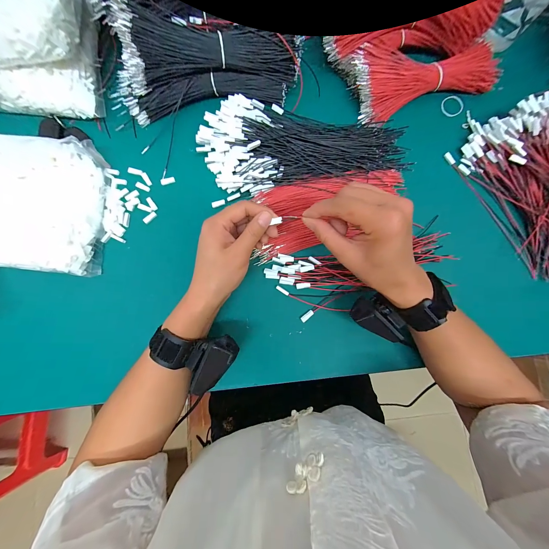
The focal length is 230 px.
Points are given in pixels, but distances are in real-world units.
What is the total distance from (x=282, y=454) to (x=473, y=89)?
1.871 feet

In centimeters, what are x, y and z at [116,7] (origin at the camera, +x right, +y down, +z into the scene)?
(-18.8, -32.0, 27.8)

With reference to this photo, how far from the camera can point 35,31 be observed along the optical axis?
0.876 ft

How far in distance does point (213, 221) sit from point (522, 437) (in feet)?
1.162

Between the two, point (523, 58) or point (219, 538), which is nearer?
point (219, 538)

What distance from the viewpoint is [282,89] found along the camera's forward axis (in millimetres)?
341

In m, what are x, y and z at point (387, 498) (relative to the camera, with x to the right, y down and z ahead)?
(0.091, 0.181, 0.188)

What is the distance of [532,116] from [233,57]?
16.30 inches

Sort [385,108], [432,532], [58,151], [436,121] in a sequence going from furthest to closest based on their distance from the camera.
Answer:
[436,121]
[385,108]
[58,151]
[432,532]

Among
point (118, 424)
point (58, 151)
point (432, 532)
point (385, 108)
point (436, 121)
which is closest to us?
point (432, 532)

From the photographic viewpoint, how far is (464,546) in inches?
6.02

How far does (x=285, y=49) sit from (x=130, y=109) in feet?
0.759

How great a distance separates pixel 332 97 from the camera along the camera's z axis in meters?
0.364

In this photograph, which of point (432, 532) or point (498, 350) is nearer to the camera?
point (432, 532)

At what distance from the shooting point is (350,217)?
200 mm

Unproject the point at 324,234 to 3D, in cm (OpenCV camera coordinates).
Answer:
(4.9, -3.9, 22.7)

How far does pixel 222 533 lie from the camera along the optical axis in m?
0.187

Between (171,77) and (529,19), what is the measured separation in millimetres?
533

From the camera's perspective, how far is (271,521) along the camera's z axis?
0.186 meters

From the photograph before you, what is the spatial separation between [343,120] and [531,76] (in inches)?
14.71

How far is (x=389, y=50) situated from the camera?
0.345 m

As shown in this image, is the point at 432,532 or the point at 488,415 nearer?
the point at 432,532

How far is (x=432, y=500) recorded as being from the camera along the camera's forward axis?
0.592 ft
